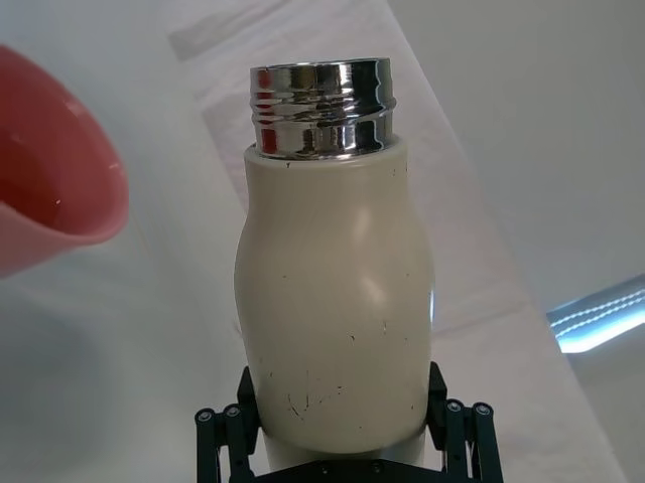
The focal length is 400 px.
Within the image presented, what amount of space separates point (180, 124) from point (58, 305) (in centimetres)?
32.5

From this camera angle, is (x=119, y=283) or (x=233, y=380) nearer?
(x=119, y=283)

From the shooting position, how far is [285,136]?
106 mm

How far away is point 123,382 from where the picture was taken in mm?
214

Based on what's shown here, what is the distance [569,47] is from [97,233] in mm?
734

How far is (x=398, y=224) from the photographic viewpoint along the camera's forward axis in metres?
0.117

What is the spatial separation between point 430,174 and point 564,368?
0.315 metres

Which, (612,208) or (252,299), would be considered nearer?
(252,299)

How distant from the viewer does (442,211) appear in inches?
21.53

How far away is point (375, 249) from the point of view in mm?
113

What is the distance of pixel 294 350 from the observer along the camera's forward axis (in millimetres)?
123

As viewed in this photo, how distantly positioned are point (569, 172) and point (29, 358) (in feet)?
2.450

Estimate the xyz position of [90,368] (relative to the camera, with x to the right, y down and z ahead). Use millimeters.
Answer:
(-119, 61, 198)

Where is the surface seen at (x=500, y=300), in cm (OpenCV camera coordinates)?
(23.4, 7.1, 53.1)

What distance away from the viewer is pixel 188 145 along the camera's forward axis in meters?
0.463

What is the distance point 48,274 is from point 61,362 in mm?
47

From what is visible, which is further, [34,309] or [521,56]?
[521,56]

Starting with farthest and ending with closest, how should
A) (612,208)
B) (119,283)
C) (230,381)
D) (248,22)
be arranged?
(612,208), (248,22), (230,381), (119,283)

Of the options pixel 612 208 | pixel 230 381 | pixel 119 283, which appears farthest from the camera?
pixel 612 208

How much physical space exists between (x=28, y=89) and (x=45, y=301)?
0.107 metres

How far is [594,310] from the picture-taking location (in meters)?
0.716

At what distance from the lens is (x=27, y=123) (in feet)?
0.454

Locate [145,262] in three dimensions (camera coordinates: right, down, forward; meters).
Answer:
(-0.129, 0.010, 0.283)
